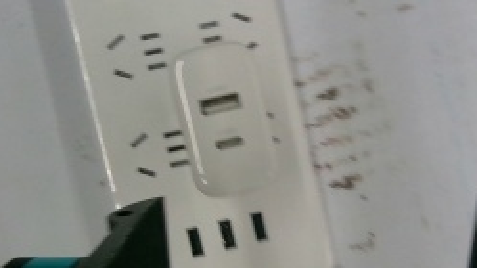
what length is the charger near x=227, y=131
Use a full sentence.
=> A ruler laid along the charger near x=227, y=131 would read about 6.4 cm.
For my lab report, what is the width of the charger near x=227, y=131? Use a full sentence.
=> A gripper closing on the charger near x=227, y=131 needs an opening of about 3.5 cm.
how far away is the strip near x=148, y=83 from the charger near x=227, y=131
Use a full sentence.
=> As the crow flies, the charger near x=227, y=131 to the strip near x=148, y=83 is 3.8 cm.
